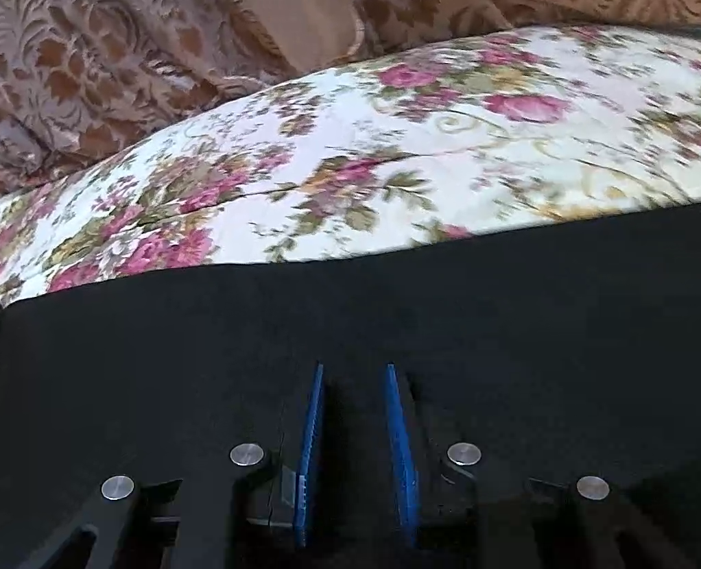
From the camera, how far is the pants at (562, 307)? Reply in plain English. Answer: The distance between the lens and the pants at (562, 307) is 12.9cm.
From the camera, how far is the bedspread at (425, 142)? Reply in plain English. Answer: The distance between the lens and the bedspread at (425, 142) is 27.2cm.
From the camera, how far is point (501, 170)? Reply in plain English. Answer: The distance between the lens and point (501, 170) is 22.7cm.
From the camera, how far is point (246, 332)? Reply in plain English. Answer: The distance between the lens and point (246, 332) is 15.8cm.
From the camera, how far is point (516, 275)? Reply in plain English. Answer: The distance between the lens and point (516, 275) is 14.4cm.
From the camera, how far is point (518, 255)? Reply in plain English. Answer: The distance between the lens and point (518, 255) is 14.9cm.
